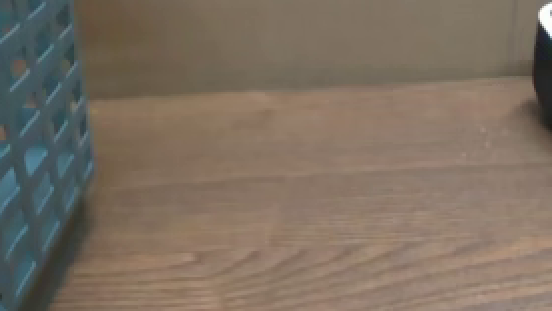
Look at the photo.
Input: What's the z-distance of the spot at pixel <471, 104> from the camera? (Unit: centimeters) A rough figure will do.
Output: approx. 56 centimeters
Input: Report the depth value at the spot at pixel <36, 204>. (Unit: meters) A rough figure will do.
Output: approx. 0.37 meters
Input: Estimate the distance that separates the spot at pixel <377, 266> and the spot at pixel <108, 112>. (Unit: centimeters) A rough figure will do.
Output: approx. 34 centimeters
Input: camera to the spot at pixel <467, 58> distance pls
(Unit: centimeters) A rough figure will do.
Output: approx. 61 centimeters
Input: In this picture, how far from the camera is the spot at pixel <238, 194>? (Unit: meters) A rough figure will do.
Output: approx. 0.47 meters
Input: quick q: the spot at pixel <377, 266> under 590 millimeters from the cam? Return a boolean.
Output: true
